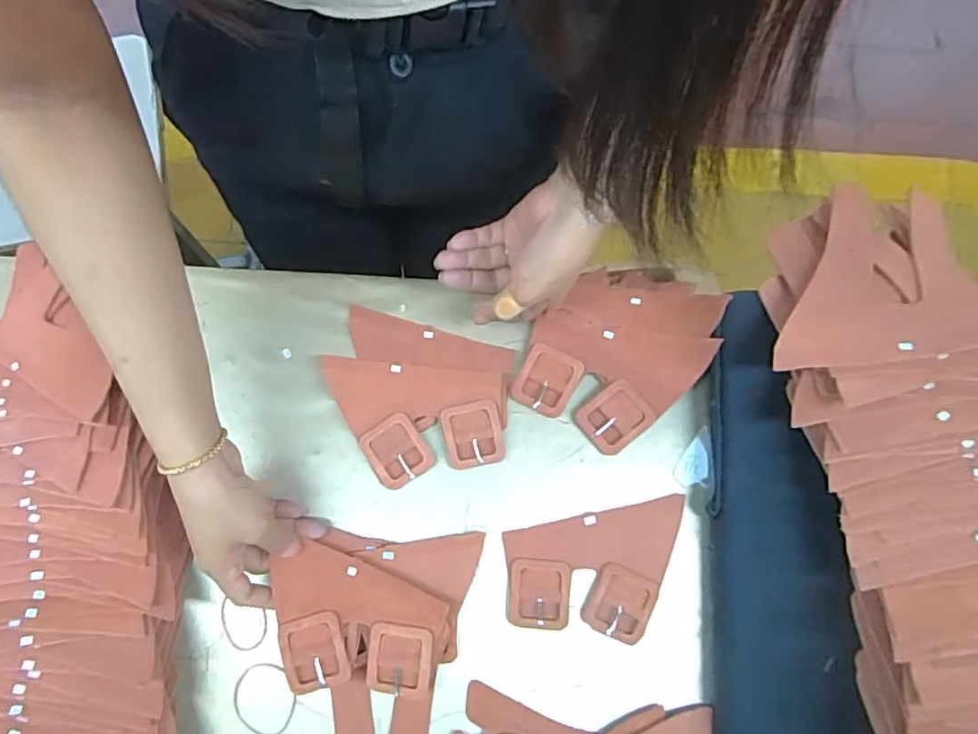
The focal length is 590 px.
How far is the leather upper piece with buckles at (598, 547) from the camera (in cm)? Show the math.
Opposite edges: (502, 535), (677, 535)
True span ≈ 13.7 cm
Span in the image = 677 - 502 = 175 px
Distance = focal length * true span / span in the image = 590 * 13.7 / 175 = 46.2 cm
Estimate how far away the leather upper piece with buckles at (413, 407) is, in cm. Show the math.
Opposite edges: (324, 378), (506, 397)
True span ≈ 14.9 cm
Span in the image = sqrt((506 - 324)^2 + (397 - 378)^2) = 183 px
Distance = focal length * true span / span in the image = 590 * 14.9 / 183 = 48.0 cm
